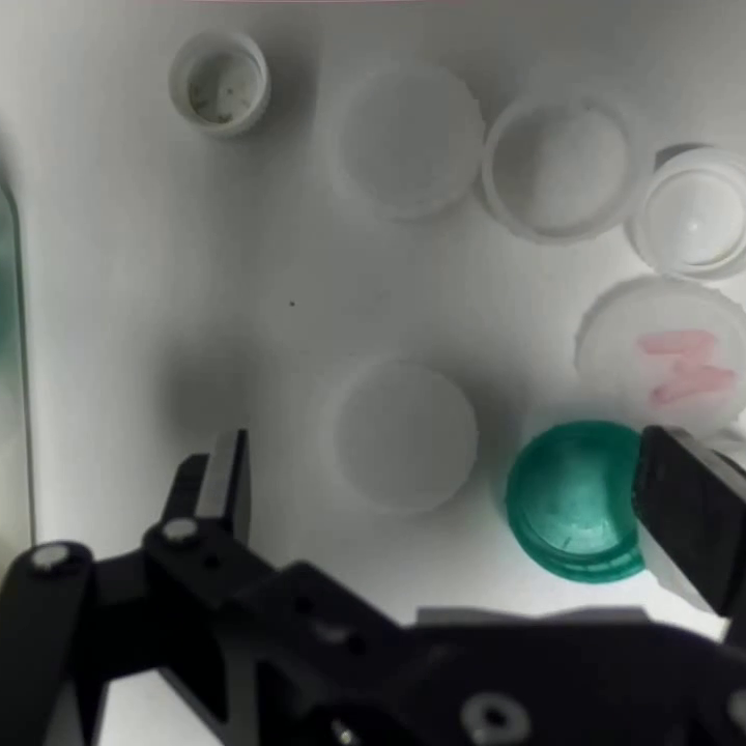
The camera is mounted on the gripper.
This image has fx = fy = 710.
true width of the white cap near (404, 435): 4.0 centimeters
estimated 3D distance, the teal-green cap near (570, 501) to the white cap near (404, 435): 4.4 centimeters
